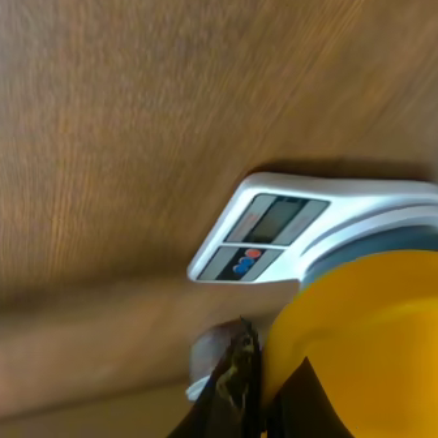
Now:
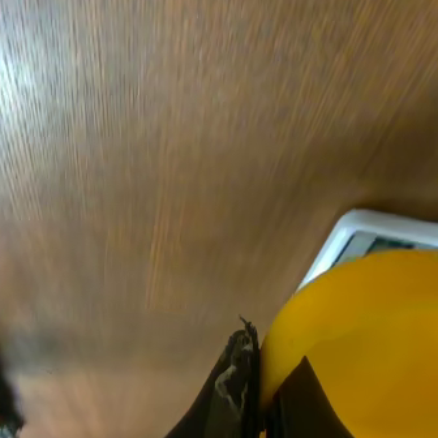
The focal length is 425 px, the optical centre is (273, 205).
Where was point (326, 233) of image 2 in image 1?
[229, 195]
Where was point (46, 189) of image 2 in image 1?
out of view
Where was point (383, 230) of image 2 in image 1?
[283, 189]
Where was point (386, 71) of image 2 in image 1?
[285, 55]
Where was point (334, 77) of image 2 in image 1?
[237, 61]
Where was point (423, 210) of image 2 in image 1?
[315, 167]
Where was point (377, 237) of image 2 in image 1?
[278, 197]
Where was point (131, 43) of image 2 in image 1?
[19, 31]
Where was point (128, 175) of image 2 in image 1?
[23, 157]
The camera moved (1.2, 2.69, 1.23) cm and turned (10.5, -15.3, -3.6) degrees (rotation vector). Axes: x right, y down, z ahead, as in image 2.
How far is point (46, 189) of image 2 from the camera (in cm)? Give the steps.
In image 1: out of view, so can't triangulate
Depth: about 22.3 cm
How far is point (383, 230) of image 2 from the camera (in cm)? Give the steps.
In image 1: (283, 189)
Lens distortion: small
Corrected for the turn = (283, 189) rotated by (-10.5, 15.3, 3.6) degrees = (400, 273)
Shift in y = 273 - 230 = 43 px
Pixels from centre = 273 - 205 = 68 px
Depth = (focal length * move down - pixels from centre * move ahead) / shift = (425 * 2.69 - 68 * 1.23) / 43 = (1143.25 - 83.64) / 43 = 1059.61 / 43 = 24.6 cm
